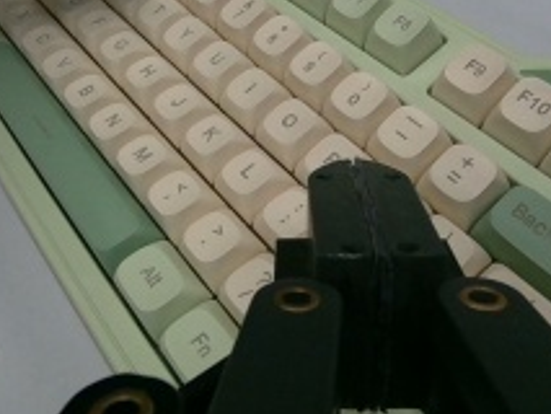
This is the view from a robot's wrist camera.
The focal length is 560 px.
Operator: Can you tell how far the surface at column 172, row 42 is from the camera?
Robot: 19.0 centimetres
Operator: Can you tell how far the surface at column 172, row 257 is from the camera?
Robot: 14.9 centimetres
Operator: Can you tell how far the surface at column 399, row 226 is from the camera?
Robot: 8.4 centimetres
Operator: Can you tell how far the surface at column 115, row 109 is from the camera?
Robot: 17.9 centimetres
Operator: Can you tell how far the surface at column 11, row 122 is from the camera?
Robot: 18.8 centimetres
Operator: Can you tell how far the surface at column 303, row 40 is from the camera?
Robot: 17.4 centimetres
